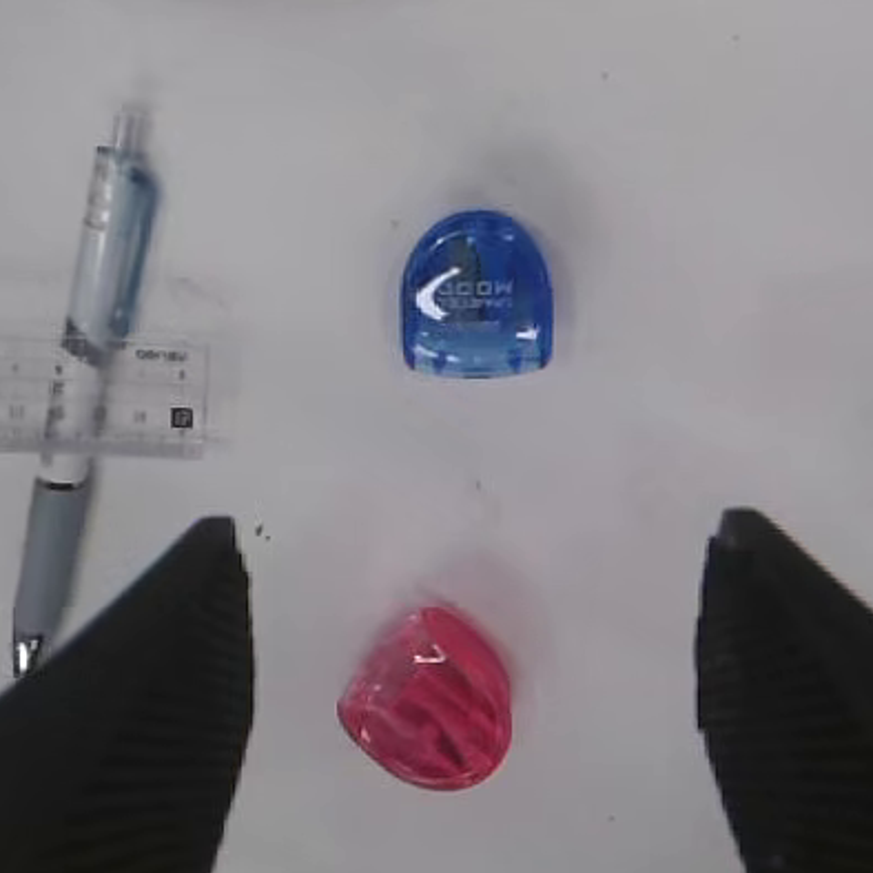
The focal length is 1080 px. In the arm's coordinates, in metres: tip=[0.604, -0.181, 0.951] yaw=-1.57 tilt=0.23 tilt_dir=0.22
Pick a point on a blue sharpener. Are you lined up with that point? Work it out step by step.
Blue sharpener: at (477, 295)
Going straight down, the gripper lands at: (488, 308)
Error right in the picture ≈ -0.003 m
Error up in the picture ≈ 0.003 m
Picture right, in the arm's axes = (cos(yaw), sin(yaw)) = (cos(-1.57), sin(-1.57)) = (0.001, -1.000)
Picture up, in the arm's axes = (-sin(yaw), cos(yaw)) = (1.000, 0.001)
Move = error right · picture right + error up · picture up = -0.003 · (0.001, -1.000) + 0.003 · (1.000, 0.001) = (0.003, 0.003) m
Goal = tip + move = (0.604, -0.181) + (0.003, 0.003) = (0.607, -0.178) m
Length of the move = √(0.003² + 0.003²) = 0.004 m
Lined up (within 0.02 m)? 0.004 < 0.02, so yes
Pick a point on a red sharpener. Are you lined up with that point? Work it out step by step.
Red sharpener: at (430, 694)
Going straight down, the gripper lands at: (488, 308)
Error right in the picture ≈ -0.014 m
Error up in the picture ≈ -0.096 m
Picture right, in the arm's axes = (cos(yaw), sin(yaw)) = (cos(-1.57), sin(-1.57)) = (0.001, -1.000)
Picture up, in the arm's axes = (-sin(yaw), cos(yaw)) = (1.000, 0.001)
Move = error right · picture right + error up · picture up = -0.014 · (0.001, -1.000) + (-0.096) · (1.000, 0.001) = (-0.096, 0.014) m
Goal = tip + move = (0.604, -0.181) + (-0.096, 0.014) = (0.508, -0.167) m
Length of the move = √((-0.096)² + 0.014²) = 0.097 m
Lined up (within 0.02 m)? 0.097 ≥ 0.02, so no
